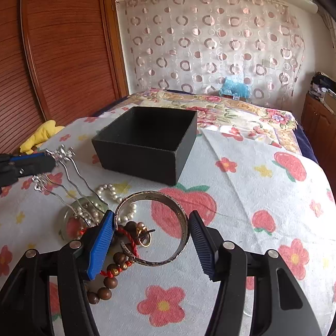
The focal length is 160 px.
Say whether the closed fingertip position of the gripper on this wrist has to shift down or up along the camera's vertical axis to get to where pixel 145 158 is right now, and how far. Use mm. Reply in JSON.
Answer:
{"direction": "up", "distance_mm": 54}

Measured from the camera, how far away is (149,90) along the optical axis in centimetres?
137.4

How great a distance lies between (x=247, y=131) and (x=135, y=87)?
191.0 centimetres

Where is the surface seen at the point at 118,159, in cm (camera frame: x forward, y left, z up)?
(21.7, 7.0, 1.2)

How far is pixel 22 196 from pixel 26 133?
2.350 ft

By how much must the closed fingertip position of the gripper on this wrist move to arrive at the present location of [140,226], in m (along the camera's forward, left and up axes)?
(0.025, 0.016, -0.018)

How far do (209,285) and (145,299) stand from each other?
6.2 cm

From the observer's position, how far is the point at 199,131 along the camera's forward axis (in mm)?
318

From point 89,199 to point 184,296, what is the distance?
15.9 cm

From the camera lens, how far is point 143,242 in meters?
0.15

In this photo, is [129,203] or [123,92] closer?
[129,203]

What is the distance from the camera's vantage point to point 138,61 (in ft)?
6.07

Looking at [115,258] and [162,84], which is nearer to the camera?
[115,258]

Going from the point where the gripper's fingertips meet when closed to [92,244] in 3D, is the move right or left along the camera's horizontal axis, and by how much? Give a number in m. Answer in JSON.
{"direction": "left", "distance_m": 0.029}

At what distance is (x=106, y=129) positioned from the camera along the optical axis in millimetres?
236

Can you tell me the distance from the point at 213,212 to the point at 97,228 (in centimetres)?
13.6

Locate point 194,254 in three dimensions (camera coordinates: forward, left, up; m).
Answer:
(0.144, -0.028, -0.087)

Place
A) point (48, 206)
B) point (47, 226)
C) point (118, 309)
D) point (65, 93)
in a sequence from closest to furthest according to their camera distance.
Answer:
point (118, 309) → point (47, 226) → point (48, 206) → point (65, 93)

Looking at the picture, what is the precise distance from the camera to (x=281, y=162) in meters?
0.24

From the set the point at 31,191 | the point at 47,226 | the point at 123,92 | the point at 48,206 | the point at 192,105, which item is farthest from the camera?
the point at 123,92

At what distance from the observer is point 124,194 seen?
206 millimetres

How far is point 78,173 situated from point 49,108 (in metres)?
0.80

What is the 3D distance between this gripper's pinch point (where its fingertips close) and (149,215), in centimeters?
5.6

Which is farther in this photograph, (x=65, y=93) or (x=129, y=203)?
(x=65, y=93)

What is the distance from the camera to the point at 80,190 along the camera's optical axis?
8.37 inches

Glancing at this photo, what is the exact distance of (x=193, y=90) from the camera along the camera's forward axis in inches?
75.83

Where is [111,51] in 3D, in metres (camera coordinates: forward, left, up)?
(1.011, 0.437, 0.984)
